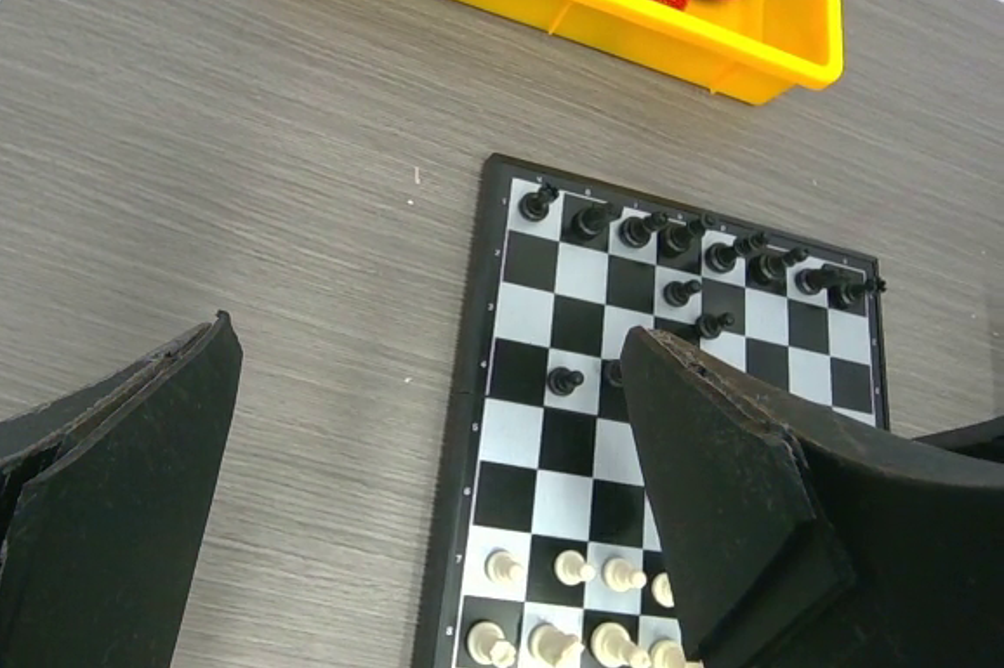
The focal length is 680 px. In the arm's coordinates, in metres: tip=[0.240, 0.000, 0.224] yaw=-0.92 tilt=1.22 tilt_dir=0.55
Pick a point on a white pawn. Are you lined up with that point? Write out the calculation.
White pawn: pixel (488, 646)
Spot straight below the gripper: (326, 428)
Error right in the picture ≈ 0.075 m
Error up in the picture ≈ -0.098 m
Picture right, in the arm's axes = (cos(yaw), sin(yaw)) = (cos(-0.92), sin(-0.92)) = (0.606, -0.796)
Picture up, in the arm's axes = (-sin(yaw), cos(yaw)) = (0.796, 0.606)
Move = error right * picture right + error up * picture up = 0.075 * (0.606, -0.796) + (-0.098) * (0.796, 0.606) = (-0.033, -0.119) m
Target = tip + move = (0.240, 0.000) + (-0.033, -0.119) = (0.207, -0.119) m
Length of the move = sqrt((-0.033)^2 + (-0.119)^2) = 0.123 m
Lined up (within 0.02 m)? 0.123 >= 0.02, so no
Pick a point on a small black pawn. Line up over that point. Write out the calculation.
Small black pawn: pixel (565, 380)
Spot straight below the gripper: (326, 428)
Error right in the picture ≈ 0.117 m
Error up in the picture ≈ 0.024 m
Picture right, in the arm's axes = (cos(yaw), sin(yaw)) = (cos(-0.92), sin(-0.92)) = (0.606, -0.796)
Picture up, in the arm's axes = (-sin(yaw), cos(yaw)) = (0.796, 0.606)
Move = error right * picture right + error up * picture up = 0.117 * (0.606, -0.796) + 0.024 * (0.796, 0.606) = (0.090, -0.079) m
Target = tip + move = (0.240, 0.000) + (0.090, -0.079) = (0.330, -0.079) m
Length of the move = sqrt(0.090^2 + (-0.079)^2) = 0.120 m
Lined up already (within 0.02 m)? 0.120 >= 0.02, so no
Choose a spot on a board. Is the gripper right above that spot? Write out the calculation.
Board: pixel (542, 481)
Spot straight below the gripper: (326, 428)
Error right in the picture ≈ 0.109 m
Error up in the picture ≈ -0.025 m
Picture right, in the arm's axes = (cos(yaw), sin(yaw)) = (cos(-0.92), sin(-0.92)) = (0.606, -0.796)
Picture up, in the arm's axes = (-sin(yaw), cos(yaw)) = (0.796, 0.606)
Move = error right * picture right + error up * picture up = 0.109 * (0.606, -0.796) + (-0.025) * (0.796, 0.606) = (0.046, -0.102) m
Target = tip + move = (0.240, 0.000) + (0.046, -0.102) = (0.286, -0.102) m
Length of the move = sqrt(0.046^2 + (-0.102)^2) = 0.112 m
Lined up (within 0.02 m)? 0.112 >= 0.02, so no
